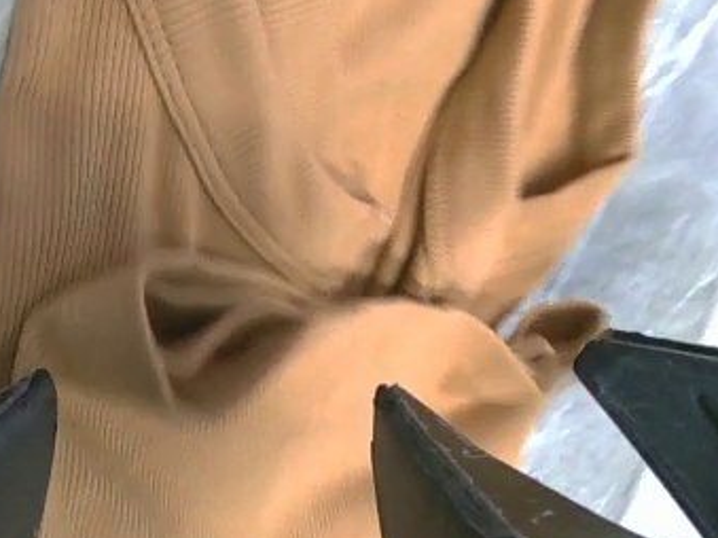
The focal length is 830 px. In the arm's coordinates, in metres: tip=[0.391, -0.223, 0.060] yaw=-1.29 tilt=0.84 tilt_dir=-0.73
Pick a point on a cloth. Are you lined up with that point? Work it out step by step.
Cloth: at (316, 111)
Where the gripper would land, going straight down: (156, 365)
Gap right in the image ≈ 0.061 m
Gap up in the image ≈ 0.035 m
Image right, in the arm's axes = (cos(yaw), sin(yaw)) = (cos(-1.29), sin(-1.29)) = (0.277, -0.961)
Image up, in the arm's axes = (-sin(yaw), cos(yaw)) = (0.961, 0.277)
Move = gap right × image right + gap up × image up = 0.061 × (0.277, -0.961) + 0.035 × (0.961, 0.277) = (0.051, -0.049) m
Goal = tip + move = (0.391, -0.223) + (0.051, -0.049) = (0.442, -0.272) m
Distance to move = √(0.051² + (-0.049)²) = 0.071 m
Lined up (within 0.02 m)? 0.071 ≥ 0.02, so no
